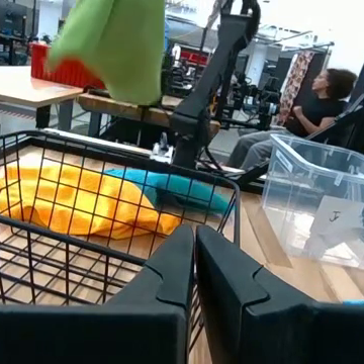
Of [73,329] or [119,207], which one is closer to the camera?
[73,329]

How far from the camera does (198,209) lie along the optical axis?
594 mm

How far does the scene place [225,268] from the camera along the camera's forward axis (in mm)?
74

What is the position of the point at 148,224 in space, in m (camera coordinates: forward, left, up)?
(0.460, 0.048, -0.059)

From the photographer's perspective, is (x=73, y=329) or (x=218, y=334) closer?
(x=73, y=329)

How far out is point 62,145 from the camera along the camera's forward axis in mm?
764

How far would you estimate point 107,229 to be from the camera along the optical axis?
1.454 ft

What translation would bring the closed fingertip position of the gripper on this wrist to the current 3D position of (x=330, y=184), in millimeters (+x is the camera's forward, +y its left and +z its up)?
(340, -195, 17)

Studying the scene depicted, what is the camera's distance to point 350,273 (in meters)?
0.498

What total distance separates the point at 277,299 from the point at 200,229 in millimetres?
42

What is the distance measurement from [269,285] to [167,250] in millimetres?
27

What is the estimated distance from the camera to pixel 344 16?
436.6 cm

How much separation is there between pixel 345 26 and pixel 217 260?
5.222m

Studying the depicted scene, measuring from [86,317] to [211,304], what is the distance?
0.055m

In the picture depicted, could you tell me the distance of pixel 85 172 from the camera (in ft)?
1.682

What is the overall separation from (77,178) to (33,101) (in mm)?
1025

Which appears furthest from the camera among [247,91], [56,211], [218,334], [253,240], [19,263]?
[247,91]

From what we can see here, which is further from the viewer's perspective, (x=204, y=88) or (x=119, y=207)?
(x=204, y=88)

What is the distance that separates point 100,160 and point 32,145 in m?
0.164

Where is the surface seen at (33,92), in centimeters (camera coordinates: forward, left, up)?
(153.8, 71.7, 43.0)

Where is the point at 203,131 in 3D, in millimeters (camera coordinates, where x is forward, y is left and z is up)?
(725, -47, 112)

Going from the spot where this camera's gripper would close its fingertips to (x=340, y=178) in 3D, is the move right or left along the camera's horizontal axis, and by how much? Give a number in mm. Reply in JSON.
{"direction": "right", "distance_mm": 205}

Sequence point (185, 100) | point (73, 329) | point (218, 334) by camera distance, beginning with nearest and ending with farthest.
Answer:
point (73, 329)
point (218, 334)
point (185, 100)

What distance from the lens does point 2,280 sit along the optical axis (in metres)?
0.324

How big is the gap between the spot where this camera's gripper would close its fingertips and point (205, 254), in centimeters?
2.4

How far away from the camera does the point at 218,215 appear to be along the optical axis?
59.4 cm

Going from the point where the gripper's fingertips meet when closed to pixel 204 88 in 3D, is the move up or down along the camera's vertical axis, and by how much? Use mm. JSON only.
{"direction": "up", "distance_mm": 224}
